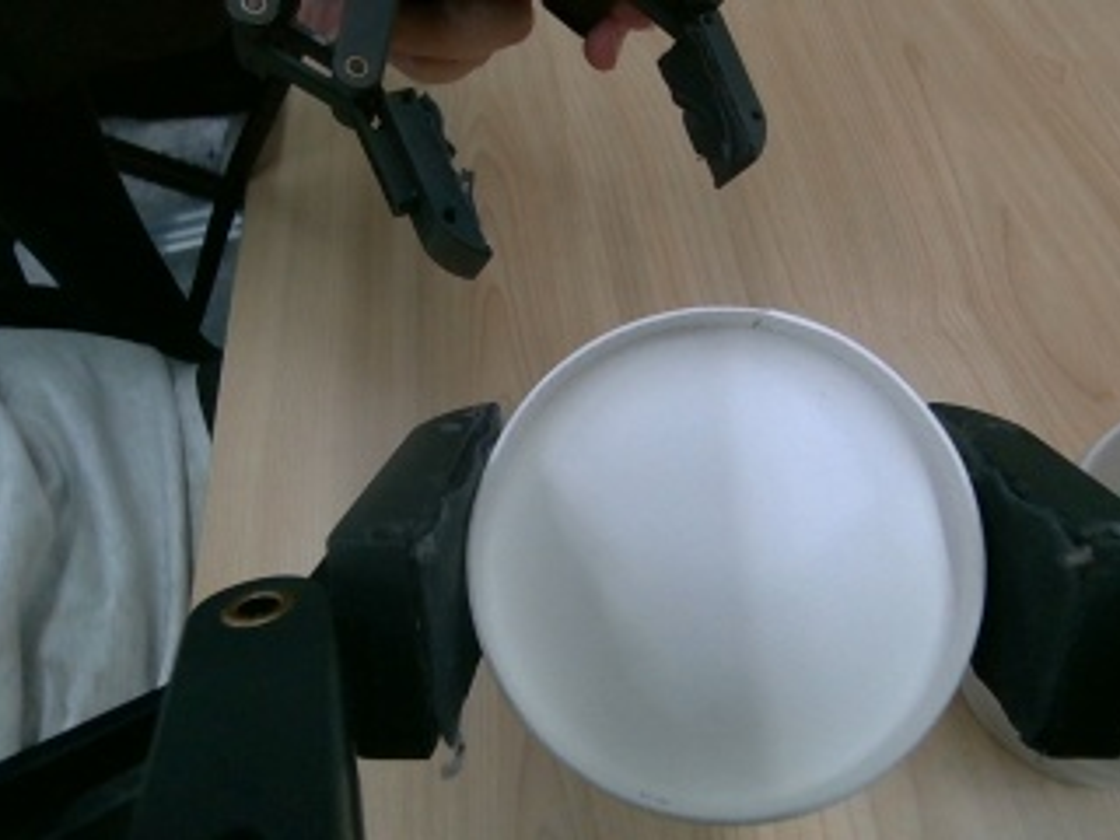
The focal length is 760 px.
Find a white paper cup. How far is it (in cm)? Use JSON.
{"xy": [726, 523], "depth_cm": 8.1}
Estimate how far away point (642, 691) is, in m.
0.078
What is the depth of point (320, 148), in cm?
40.4
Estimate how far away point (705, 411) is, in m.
0.083
